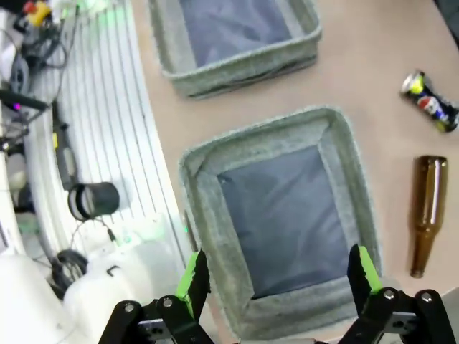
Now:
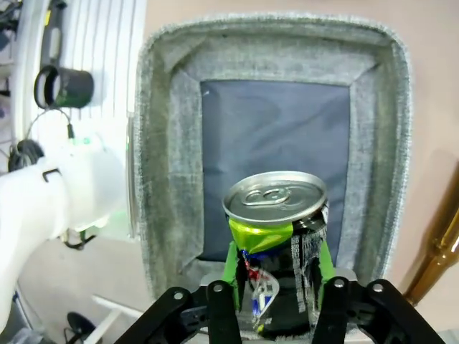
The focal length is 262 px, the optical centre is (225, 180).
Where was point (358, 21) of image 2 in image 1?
[309, 108]
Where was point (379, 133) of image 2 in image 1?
[346, 169]
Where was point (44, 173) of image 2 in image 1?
[107, 271]
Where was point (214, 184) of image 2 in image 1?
[248, 242]
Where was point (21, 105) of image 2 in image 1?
[50, 221]
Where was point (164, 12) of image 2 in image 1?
[171, 128]
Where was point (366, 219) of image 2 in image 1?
[360, 228]
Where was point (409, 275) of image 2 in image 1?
[410, 254]
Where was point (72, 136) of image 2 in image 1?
[114, 238]
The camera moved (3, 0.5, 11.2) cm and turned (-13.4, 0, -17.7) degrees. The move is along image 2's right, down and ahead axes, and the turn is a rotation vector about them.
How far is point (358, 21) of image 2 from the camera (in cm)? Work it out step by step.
In image 1: (309, 108)
Lens distortion: too large to triangulate
Estimated depth ≈ 14.9 cm
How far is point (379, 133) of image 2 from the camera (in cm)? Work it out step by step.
In image 1: (346, 169)
Lens distortion: too large to triangulate
Estimated depth ≈ 21.9 cm
